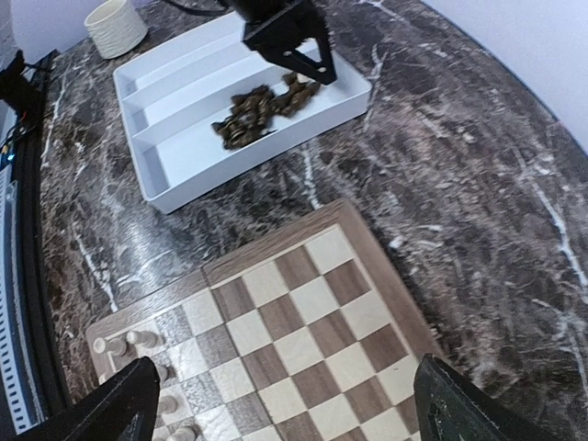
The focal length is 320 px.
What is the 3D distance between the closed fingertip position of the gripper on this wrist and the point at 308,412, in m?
0.152

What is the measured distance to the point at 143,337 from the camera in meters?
0.231

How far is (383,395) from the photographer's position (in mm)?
209

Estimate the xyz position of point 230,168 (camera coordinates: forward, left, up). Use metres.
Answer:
(0.311, 0.056, 0.053)

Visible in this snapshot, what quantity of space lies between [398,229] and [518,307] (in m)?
0.148

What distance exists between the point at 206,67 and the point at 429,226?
1.133ft

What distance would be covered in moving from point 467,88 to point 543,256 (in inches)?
9.25

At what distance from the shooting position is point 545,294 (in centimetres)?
23.8

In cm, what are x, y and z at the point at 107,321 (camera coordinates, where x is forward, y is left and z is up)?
(25.7, 16.9, -9.5)

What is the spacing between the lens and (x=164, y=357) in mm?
238

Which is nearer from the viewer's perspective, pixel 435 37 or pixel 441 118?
pixel 441 118

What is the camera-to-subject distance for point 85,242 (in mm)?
322

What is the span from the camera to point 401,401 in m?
0.205

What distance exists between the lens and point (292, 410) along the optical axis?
0.697 ft

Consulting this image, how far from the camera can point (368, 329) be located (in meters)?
0.231

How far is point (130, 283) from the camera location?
0.296m

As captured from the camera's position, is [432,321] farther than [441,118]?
No

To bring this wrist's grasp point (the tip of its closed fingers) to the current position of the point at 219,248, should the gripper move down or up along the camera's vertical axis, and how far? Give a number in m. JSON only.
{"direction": "up", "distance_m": 0.025}

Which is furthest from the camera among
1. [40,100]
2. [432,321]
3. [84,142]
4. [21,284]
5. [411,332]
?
[40,100]

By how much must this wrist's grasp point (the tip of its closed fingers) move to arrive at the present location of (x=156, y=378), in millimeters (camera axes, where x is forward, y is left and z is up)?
(6, 48, -6)

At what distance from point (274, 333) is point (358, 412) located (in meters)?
0.092

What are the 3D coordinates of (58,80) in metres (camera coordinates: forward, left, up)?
(0.483, 0.465, 0.288)

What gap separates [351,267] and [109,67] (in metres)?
0.529

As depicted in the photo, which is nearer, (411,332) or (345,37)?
(411,332)

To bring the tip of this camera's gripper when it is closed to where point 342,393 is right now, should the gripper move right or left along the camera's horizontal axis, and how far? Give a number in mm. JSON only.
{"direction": "right", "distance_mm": 43}

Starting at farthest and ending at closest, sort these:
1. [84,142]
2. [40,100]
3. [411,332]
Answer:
[40,100] → [84,142] → [411,332]

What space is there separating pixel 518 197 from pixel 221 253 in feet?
1.062
